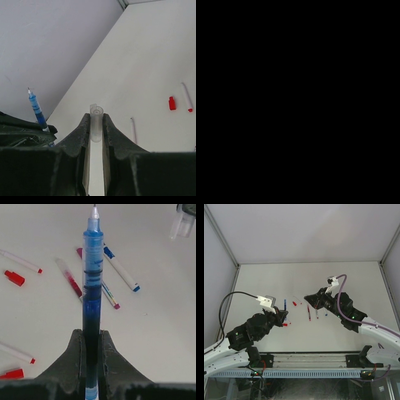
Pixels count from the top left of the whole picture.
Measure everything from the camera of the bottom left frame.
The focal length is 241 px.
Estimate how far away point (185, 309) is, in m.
0.491
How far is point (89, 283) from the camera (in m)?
0.113
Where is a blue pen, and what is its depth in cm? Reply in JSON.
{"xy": [93, 275], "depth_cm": 11.1}
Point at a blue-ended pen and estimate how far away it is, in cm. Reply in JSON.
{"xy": [120, 272], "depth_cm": 47.5}
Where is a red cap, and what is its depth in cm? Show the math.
Pixel: (14, 277)
Opposite edges: (5, 271), (23, 283)
Apparent size = √((23 − 5)² + (283 − 271)²) = 22 px
Actual size ≈ 3.7 cm
Depth = focal length × actual size / apparent size = 241 × 3.7 / 22 = 40.5 cm
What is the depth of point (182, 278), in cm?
52.2
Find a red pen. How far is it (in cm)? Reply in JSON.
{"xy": [69, 277], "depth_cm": 44.0}
